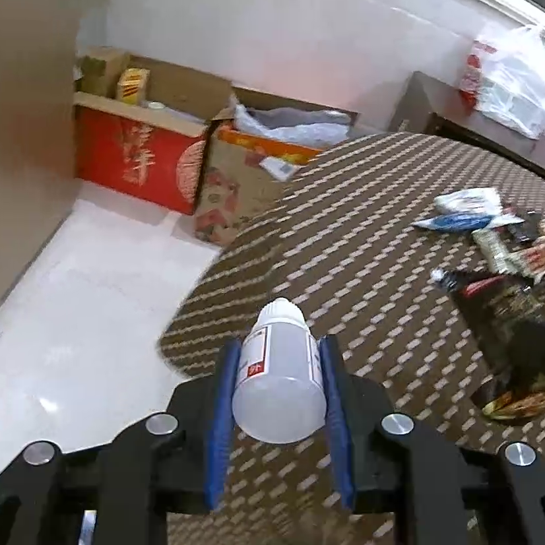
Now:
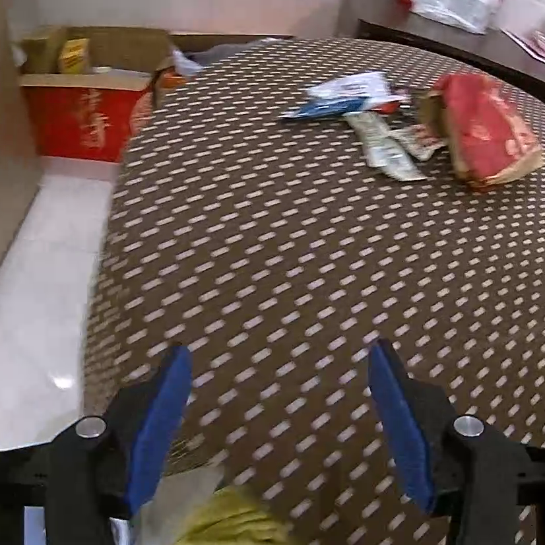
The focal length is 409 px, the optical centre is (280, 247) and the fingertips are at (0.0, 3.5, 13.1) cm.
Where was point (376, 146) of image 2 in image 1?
[499, 267]
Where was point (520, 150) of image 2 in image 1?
out of view
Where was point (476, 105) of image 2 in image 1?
out of view
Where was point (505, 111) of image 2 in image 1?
out of view
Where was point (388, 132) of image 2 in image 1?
[508, 254]
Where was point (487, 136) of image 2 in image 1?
out of view
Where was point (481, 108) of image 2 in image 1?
out of view
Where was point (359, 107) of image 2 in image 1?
[484, 226]
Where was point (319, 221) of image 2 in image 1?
[452, 332]
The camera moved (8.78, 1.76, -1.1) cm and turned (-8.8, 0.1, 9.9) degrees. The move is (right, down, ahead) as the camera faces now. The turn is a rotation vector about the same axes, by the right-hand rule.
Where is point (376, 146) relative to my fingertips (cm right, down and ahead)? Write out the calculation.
Match in image 1: (499, 267)
Lens distortion: too large to triangulate
Depth by eye ≈ 27.3 cm
Right of the camera ≈ 6.7 cm
Down from the camera ≈ -7.0 cm
From the fingertips = (right, down, depth) - fingertips = (6.7, -7.0, 27.3) - (0.0, 3.5, 13.1) = (6.7, -10.5, 14.2) cm
Between the fingers? no
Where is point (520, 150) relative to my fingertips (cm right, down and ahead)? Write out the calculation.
Match in image 1: out of view, so can't triangulate
Depth by eye ≈ 25.9 cm
Right of the camera ≈ 17.8 cm
Down from the camera ≈ -7.2 cm
From the fingertips = (right, down, depth) - fingertips = (17.8, -7.2, 25.9) - (0.0, 3.5, 13.1) = (17.8, -10.7, 12.8) cm
Between the fingers? no
